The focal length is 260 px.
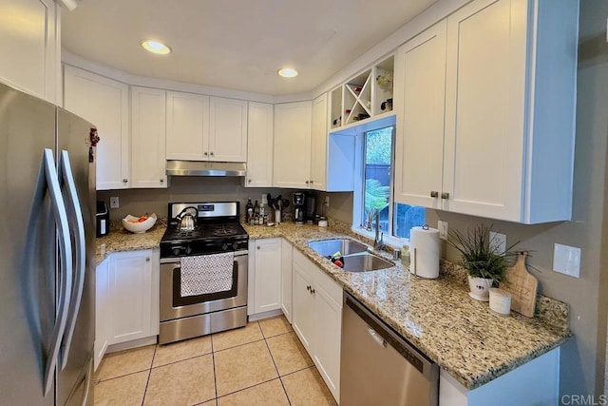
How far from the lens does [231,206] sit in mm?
3133

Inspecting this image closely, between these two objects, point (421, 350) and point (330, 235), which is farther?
point (330, 235)

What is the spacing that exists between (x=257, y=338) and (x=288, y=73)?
2419 millimetres

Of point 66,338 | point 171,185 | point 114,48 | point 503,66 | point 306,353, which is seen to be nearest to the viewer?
point 66,338

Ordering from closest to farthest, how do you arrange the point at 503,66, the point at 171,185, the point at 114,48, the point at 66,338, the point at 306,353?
the point at 66,338 < the point at 503,66 < the point at 114,48 < the point at 306,353 < the point at 171,185

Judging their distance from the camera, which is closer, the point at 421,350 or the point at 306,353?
the point at 421,350

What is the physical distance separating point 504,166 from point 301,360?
2.00m

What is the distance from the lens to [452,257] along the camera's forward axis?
5.34 ft

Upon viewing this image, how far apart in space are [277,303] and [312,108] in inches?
82.6

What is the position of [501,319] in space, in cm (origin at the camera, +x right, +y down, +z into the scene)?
(87, 51, 116)

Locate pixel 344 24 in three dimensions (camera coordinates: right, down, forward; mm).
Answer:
(241, -1064, 1571)

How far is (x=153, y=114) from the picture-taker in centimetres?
252

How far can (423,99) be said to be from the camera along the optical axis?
1451 mm

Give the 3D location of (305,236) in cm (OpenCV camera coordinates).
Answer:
(1, 33, 259)

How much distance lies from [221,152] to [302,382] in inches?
87.5

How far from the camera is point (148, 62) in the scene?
7.00 ft

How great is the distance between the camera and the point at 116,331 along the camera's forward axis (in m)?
2.16

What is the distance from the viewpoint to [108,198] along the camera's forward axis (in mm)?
2658

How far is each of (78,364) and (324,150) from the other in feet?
7.26

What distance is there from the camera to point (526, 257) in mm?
1249

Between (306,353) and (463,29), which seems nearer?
(463,29)

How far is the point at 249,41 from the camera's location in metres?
1.76

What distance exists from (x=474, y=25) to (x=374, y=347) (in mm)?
1561
